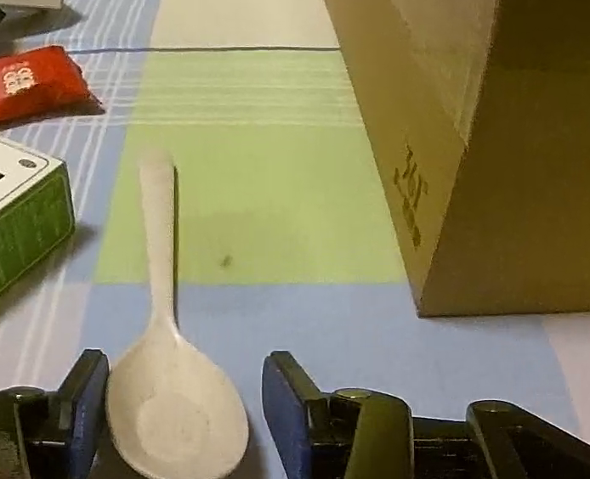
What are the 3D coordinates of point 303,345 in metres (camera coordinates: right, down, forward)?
(0.003, 0.031, 0.187)

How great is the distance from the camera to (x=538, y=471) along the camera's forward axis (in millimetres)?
81

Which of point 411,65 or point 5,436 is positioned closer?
point 5,436

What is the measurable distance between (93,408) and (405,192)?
0.431 feet

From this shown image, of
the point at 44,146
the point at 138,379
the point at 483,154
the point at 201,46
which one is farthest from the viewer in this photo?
the point at 201,46

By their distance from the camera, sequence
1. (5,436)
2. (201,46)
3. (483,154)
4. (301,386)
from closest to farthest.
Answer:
(5,436), (301,386), (483,154), (201,46)

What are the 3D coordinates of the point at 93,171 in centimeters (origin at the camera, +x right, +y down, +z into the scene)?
(-7.9, -2.7, 24.0)

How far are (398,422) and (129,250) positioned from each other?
0.141m

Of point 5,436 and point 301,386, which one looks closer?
point 5,436

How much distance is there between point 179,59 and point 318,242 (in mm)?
149

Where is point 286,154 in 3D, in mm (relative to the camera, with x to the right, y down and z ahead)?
(-3, -35, 259)

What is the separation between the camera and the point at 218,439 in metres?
0.133

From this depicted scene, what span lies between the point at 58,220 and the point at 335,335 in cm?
9.8

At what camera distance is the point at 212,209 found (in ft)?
0.751

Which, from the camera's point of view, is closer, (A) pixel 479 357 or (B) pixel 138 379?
(B) pixel 138 379

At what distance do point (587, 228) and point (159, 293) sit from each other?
129 mm

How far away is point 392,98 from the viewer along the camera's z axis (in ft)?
0.742

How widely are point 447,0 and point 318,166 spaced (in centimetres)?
10.6

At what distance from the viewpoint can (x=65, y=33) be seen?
0.331 meters

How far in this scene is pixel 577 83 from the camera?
0.143 metres

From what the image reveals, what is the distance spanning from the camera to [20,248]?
0.617 ft

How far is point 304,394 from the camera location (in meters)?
0.107

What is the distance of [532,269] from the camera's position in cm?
18.6
